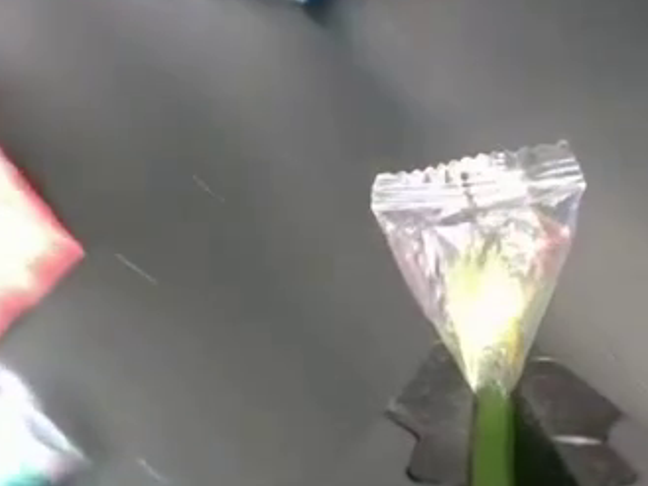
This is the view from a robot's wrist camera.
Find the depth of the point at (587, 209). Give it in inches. 6.1
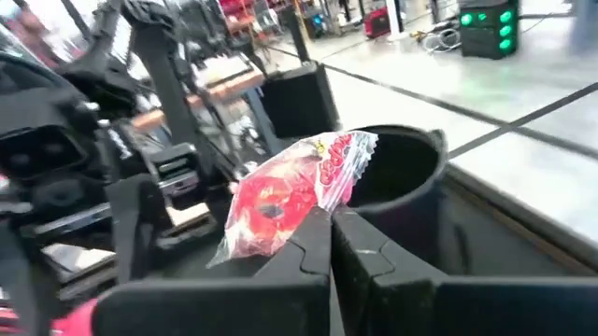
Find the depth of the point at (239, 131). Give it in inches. 114.4
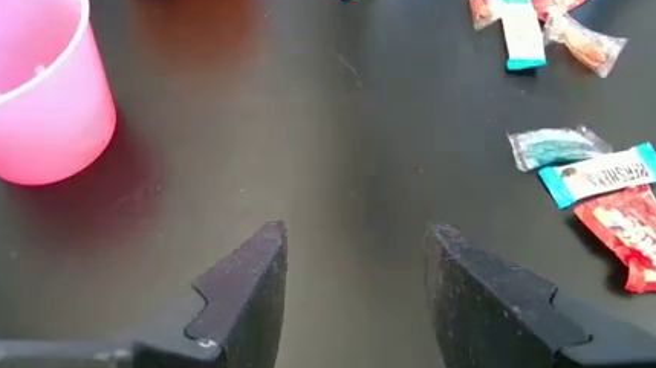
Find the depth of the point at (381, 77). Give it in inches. 17.6
